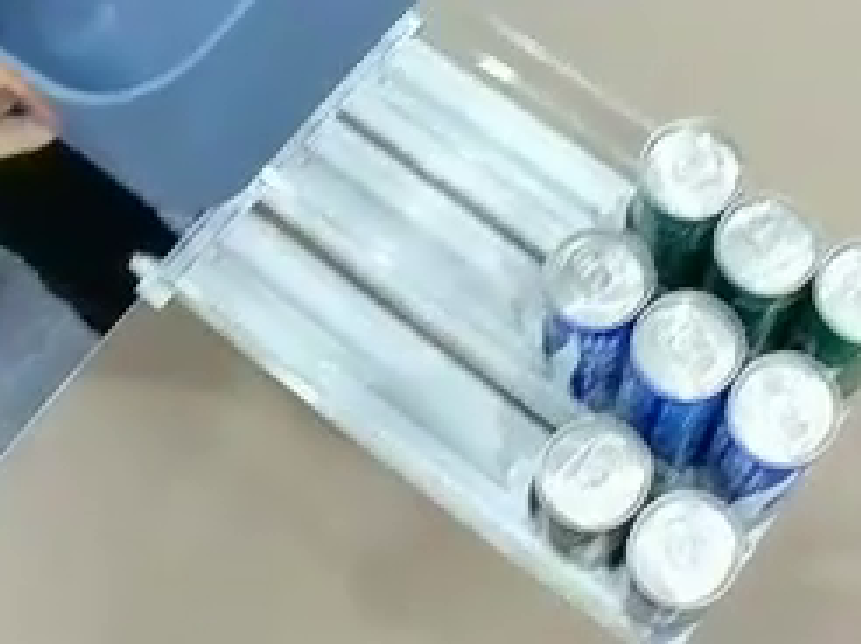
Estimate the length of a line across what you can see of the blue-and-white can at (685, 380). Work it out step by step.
Real size ≈ 4.8 cm
Endpoints: (626, 355), (723, 396)
Size in the image = √((723 − 626)² + (396 − 355)²) = 105 px
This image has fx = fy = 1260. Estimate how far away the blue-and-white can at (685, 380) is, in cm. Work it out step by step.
Depth = focal length × real size ÷ size in the image = 1260 × 4.8 ÷ 105 = 57.6 cm
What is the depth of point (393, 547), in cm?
68.4
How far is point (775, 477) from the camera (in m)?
0.578
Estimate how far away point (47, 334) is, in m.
1.687
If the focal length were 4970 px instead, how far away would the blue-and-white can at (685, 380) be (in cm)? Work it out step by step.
Depth = focal length × real size ÷ size in the image = 4970 × 4.8 ÷ 105 = 227.2 cm
